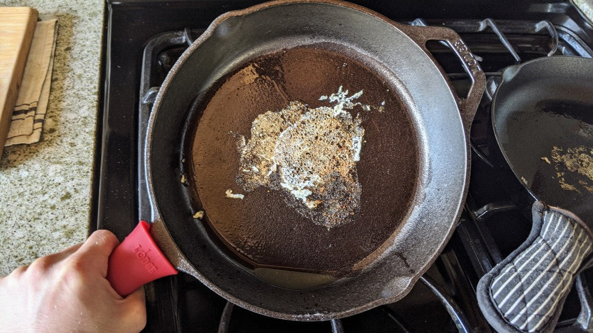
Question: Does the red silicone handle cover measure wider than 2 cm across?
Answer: Yes.

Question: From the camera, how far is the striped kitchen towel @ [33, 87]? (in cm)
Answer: 45.7

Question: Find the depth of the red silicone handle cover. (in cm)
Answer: 37.4

